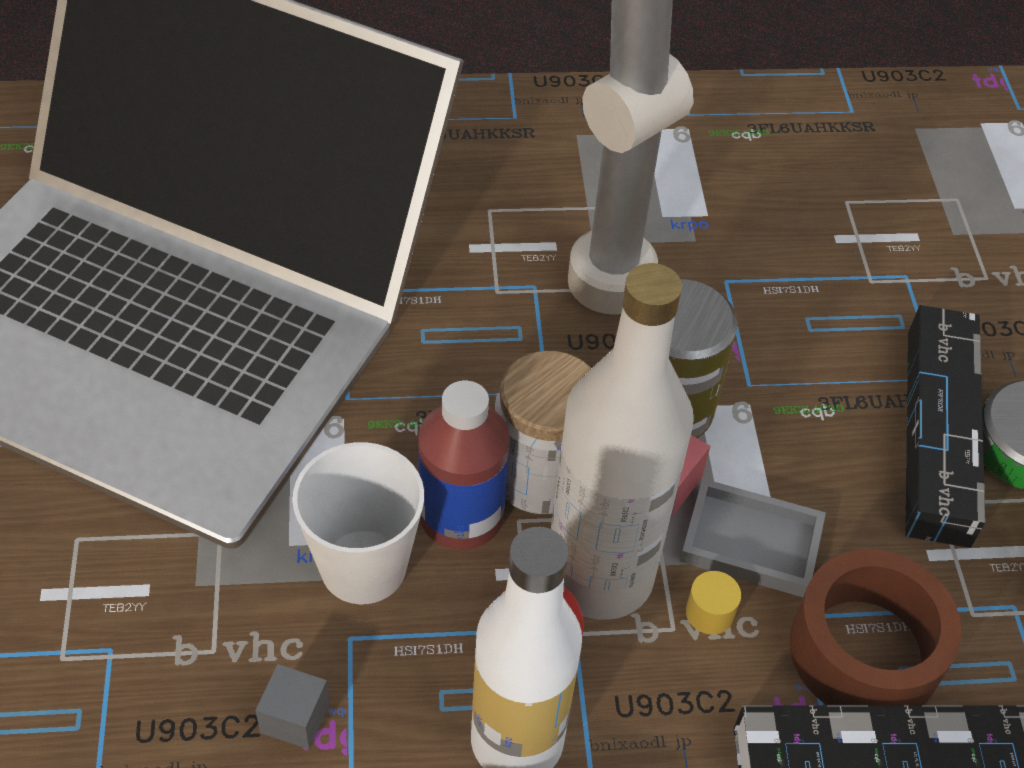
Can you tell if the laptop located at (209, 244) is closer to the camera than the block located at (293, 706)? Write 1 for yes and 0 for no.
0
Give the depth of pixel (677, 21) relative to the camera. (in centimetres)
283.3 cm
What distance separates the tray located at (753, 537) from pixel (791, 297), in centimetres?
23.8 cm
Give me the depth of the tray located at (753, 537). (in centimetres)
102.2 cm
i need the depth for pixel (196, 385)
(in centimetres)
106.9 cm
